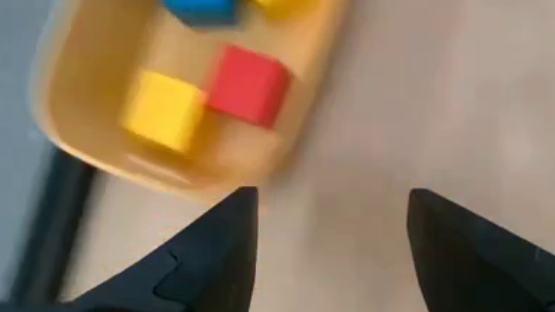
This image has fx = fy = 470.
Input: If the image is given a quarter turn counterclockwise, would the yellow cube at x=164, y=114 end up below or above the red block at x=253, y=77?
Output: below
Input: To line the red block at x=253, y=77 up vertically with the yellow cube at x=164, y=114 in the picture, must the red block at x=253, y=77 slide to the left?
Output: yes
